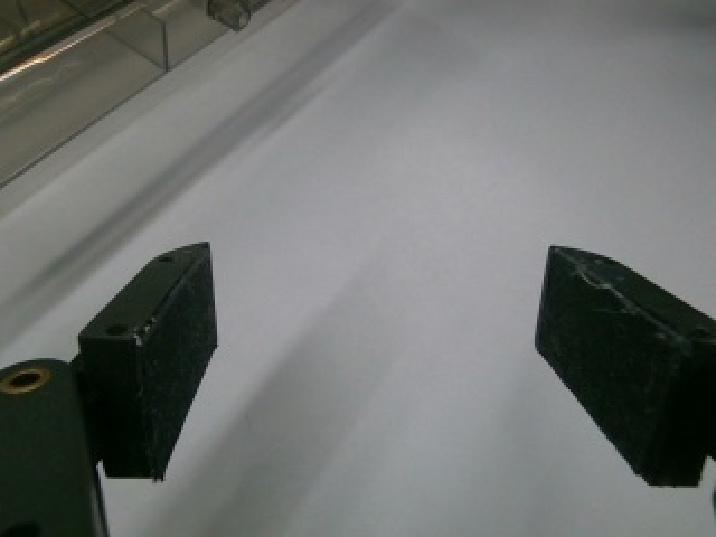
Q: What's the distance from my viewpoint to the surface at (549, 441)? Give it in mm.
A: Roughly 149 millimetres.
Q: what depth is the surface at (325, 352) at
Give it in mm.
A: Estimated at 149 millimetres.
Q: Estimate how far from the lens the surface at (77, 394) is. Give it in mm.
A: Approximately 63 millimetres.
